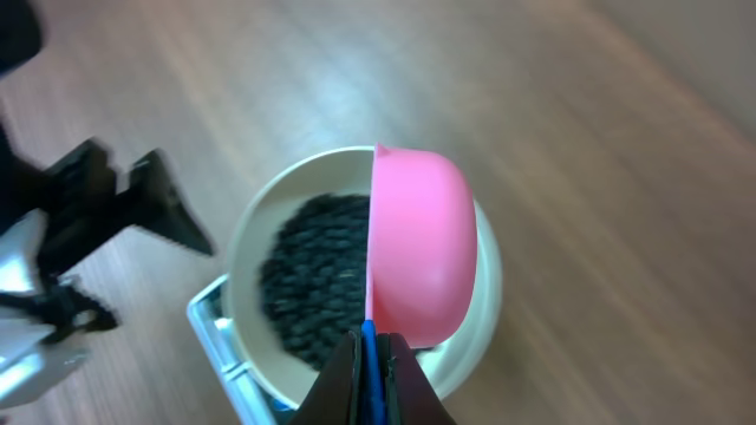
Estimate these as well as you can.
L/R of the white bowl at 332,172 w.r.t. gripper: Left
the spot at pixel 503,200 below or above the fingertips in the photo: Above
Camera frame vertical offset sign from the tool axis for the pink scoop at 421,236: Up
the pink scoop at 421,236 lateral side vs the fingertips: Right
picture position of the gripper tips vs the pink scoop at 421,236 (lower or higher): Lower
